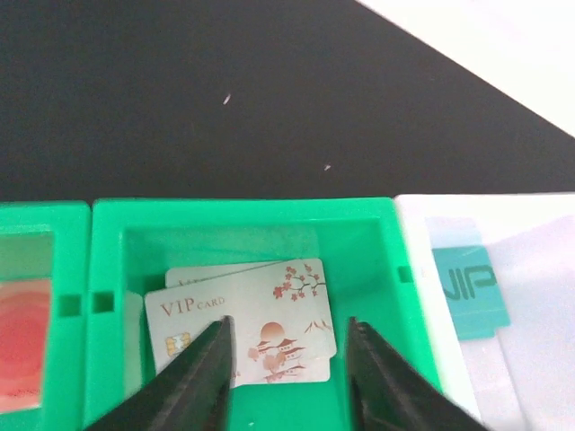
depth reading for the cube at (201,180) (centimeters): no cube visible
